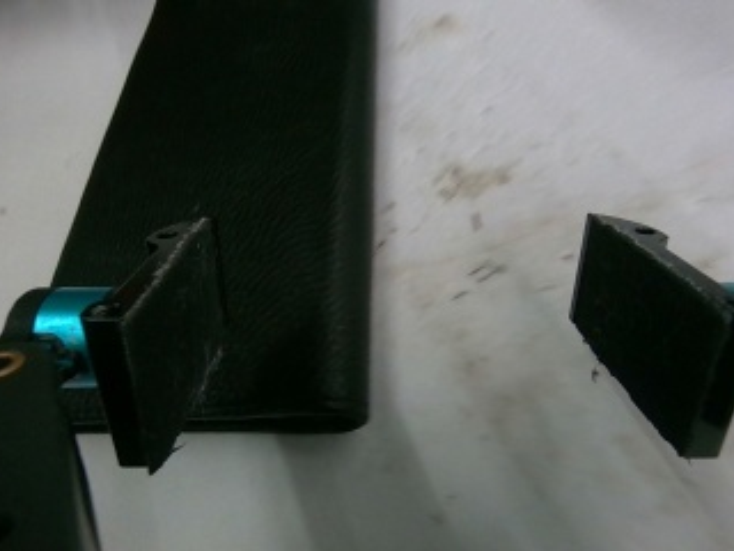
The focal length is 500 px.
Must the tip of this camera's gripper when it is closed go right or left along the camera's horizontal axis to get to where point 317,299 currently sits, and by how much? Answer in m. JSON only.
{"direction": "left", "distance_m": 0.019}

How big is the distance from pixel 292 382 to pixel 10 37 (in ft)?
0.873

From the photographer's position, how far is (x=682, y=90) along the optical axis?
148 mm

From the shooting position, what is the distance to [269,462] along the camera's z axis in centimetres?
11.9

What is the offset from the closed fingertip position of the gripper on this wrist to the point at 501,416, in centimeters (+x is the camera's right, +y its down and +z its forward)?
(2.3, 2.4, 0.1)

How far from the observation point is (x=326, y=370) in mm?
109

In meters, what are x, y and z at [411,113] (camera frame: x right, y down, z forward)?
(0.015, -0.054, 0.166)

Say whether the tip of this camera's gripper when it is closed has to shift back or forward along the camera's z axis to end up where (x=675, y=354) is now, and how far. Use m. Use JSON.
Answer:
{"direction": "back", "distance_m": 0.035}

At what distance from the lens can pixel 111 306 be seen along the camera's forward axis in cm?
7.1

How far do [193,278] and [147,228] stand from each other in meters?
0.057

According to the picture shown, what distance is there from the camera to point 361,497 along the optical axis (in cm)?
11.1

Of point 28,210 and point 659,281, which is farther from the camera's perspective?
point 28,210

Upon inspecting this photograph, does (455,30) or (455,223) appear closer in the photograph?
(455,223)

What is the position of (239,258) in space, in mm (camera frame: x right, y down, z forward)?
(-33, -4, 130)

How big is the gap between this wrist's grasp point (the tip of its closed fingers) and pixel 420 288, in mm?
23

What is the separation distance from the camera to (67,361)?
0.075 metres

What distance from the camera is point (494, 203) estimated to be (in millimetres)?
142

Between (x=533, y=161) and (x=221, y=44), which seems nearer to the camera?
(x=533, y=161)

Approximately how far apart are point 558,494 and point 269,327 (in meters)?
0.073

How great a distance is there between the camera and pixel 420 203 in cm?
14.7

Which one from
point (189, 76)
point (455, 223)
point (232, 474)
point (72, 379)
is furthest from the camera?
point (189, 76)

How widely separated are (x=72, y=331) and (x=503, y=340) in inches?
3.60

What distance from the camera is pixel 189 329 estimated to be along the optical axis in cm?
8.6

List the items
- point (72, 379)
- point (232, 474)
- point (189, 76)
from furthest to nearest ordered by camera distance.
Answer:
1. point (189, 76)
2. point (232, 474)
3. point (72, 379)

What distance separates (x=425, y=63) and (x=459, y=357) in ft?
0.362

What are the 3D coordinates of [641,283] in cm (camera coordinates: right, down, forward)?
(4.6, 0.1, 8.4)

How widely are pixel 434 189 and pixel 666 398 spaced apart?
8.7cm
